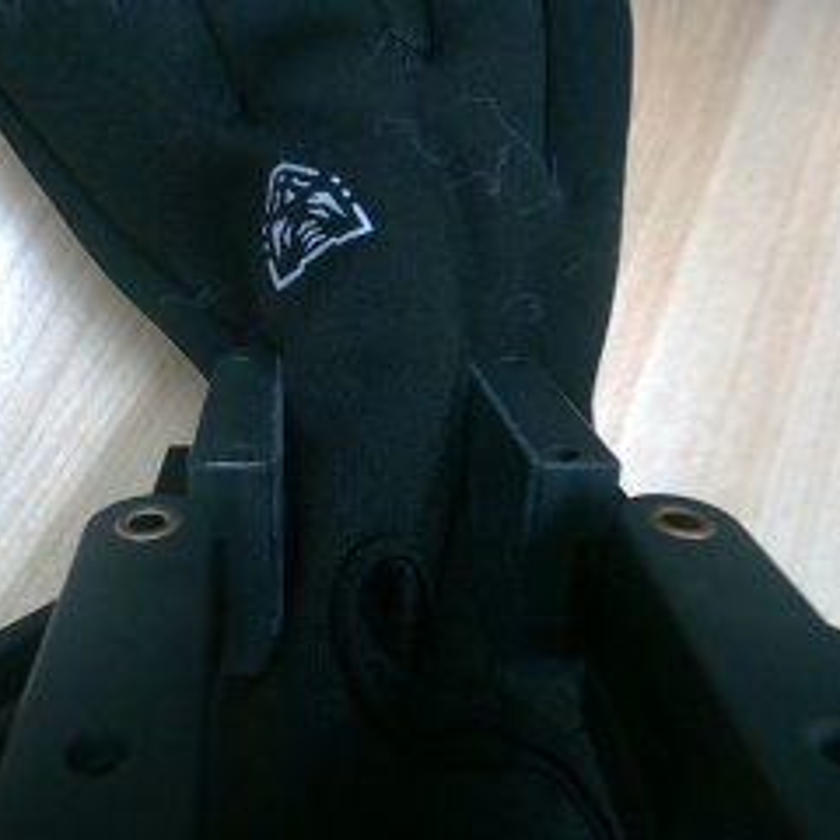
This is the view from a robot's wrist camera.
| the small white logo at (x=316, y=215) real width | 13 millimeters |
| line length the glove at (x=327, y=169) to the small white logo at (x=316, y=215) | 7 millimeters |
